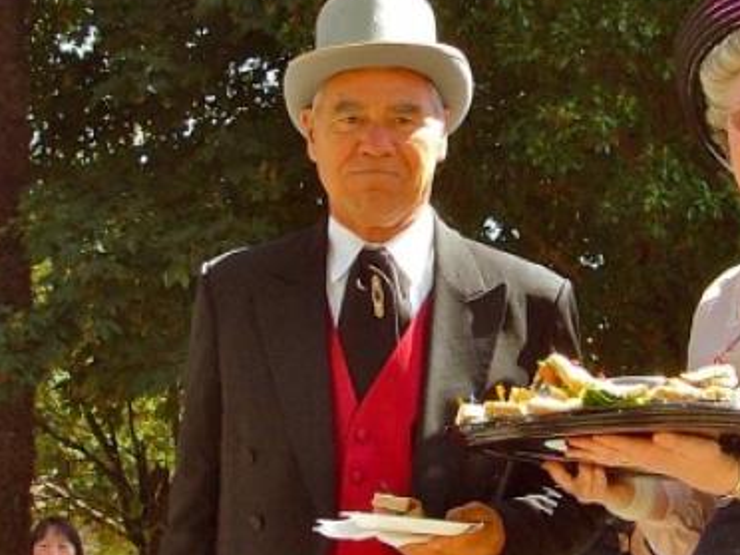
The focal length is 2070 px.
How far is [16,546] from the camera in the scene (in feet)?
45.4

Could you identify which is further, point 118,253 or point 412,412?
point 118,253

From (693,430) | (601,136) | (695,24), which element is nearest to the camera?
(693,430)

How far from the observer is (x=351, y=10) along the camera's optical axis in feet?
11.2

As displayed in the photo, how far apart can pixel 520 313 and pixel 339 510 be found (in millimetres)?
458

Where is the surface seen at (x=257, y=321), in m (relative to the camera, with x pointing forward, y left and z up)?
(3.35, 0.18, -0.07)

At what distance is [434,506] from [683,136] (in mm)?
9545

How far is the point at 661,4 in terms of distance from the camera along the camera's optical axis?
11.7 m

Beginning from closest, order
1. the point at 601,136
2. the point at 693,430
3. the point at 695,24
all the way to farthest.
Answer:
the point at 693,430
the point at 695,24
the point at 601,136

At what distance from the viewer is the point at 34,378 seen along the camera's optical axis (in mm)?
12995

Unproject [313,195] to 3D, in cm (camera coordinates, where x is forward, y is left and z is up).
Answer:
(1365, 37, 53)

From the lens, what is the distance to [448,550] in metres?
2.96

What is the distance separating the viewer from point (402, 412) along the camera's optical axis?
10.7 feet

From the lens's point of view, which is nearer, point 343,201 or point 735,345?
point 735,345

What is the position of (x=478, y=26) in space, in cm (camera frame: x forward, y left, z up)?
(1217, -64, 147)

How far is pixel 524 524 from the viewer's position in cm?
315

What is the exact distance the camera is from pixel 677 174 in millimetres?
11928

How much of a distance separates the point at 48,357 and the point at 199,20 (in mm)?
2402

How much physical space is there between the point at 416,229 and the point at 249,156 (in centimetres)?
972

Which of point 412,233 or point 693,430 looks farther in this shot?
point 412,233

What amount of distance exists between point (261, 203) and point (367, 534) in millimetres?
10549

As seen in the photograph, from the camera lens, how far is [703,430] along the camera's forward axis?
2511 millimetres

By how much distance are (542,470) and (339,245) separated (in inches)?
19.7
